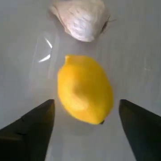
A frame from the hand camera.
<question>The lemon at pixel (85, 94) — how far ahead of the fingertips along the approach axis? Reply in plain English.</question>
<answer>The forward distance from the fingertips along the tool axis to the lemon at pixel (85, 94) is 0.009m.</answer>
